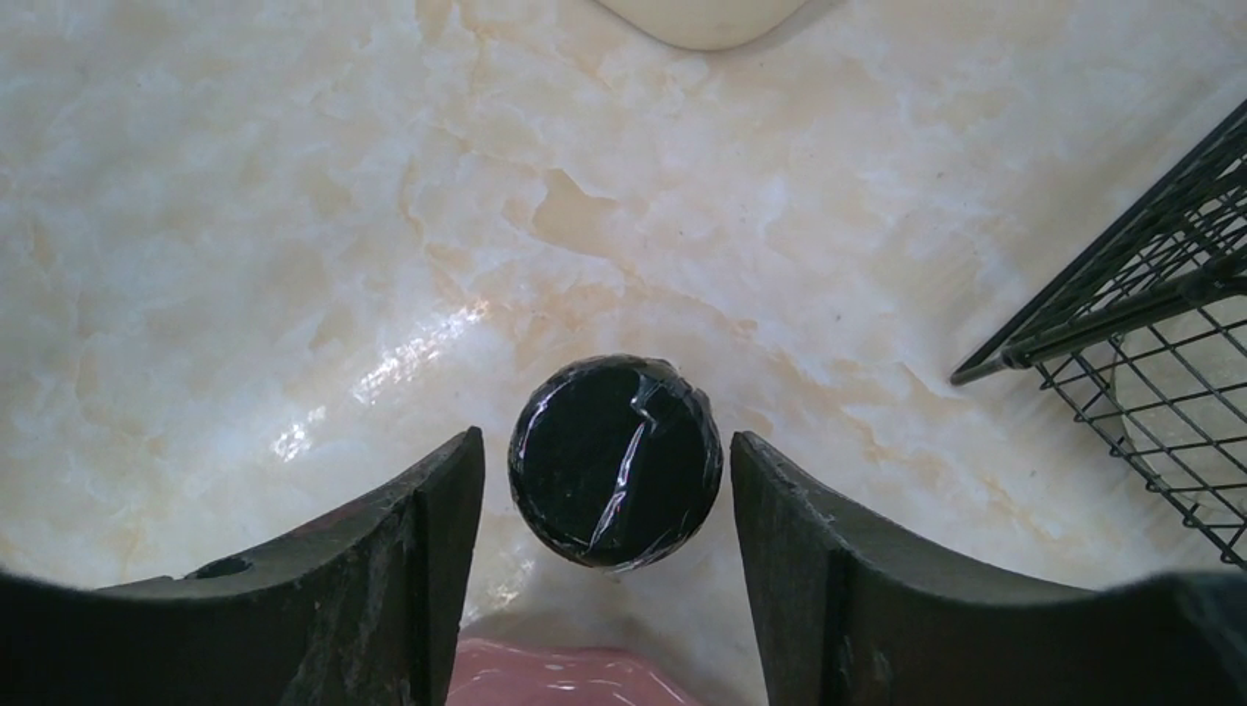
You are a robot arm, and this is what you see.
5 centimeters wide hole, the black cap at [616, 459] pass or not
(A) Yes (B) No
A

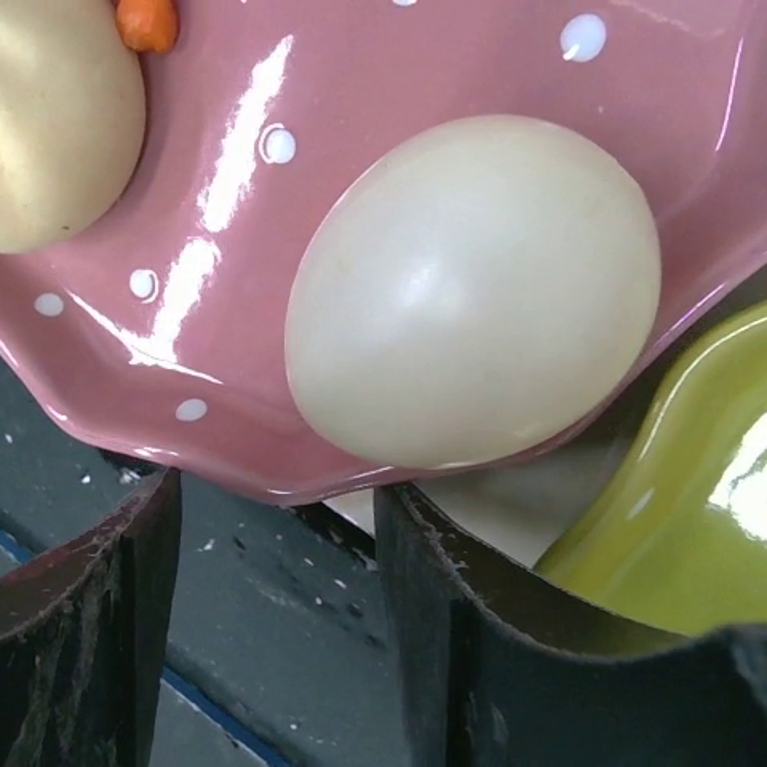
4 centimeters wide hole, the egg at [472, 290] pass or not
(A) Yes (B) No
B

